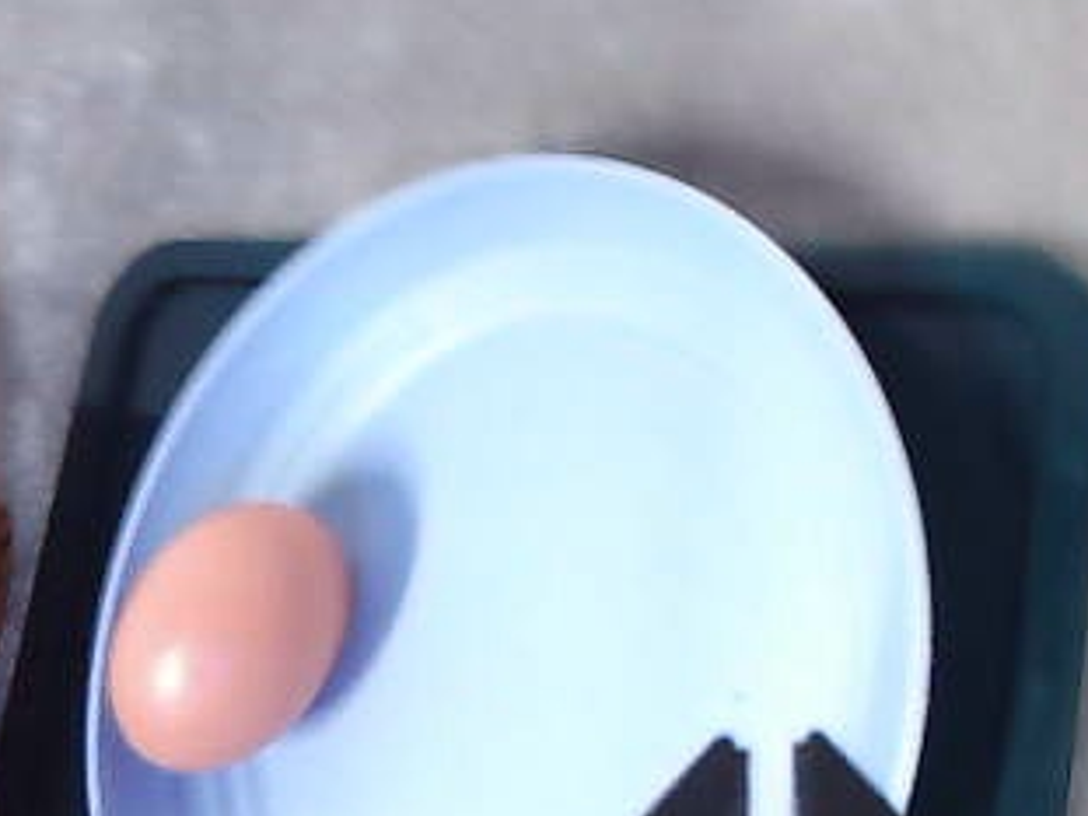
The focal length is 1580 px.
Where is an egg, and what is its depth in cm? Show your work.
Pixel: (232, 618)
Opposite edges: (127, 735), (330, 532)
Size in pixels = √((330 − 127)² + (735 − 532)²) = 287 px
Physical size ≈ 5.7 cm
Depth = focal length × physical size ÷ size in pixels = 1580 × 5.7 ÷ 287 = 31.4 cm
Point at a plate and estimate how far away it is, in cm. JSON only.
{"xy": [589, 439], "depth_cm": 32.8}
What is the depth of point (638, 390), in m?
0.323
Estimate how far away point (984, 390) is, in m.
0.296
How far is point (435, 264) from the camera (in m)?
0.341
